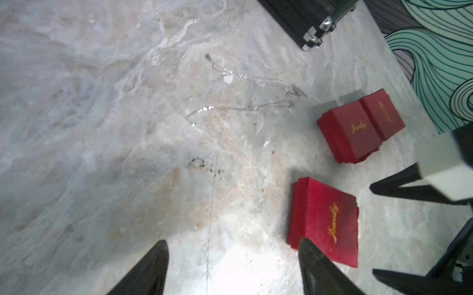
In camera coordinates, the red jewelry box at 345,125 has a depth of 10.6 inches.
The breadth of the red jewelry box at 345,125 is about 3.3 inches.
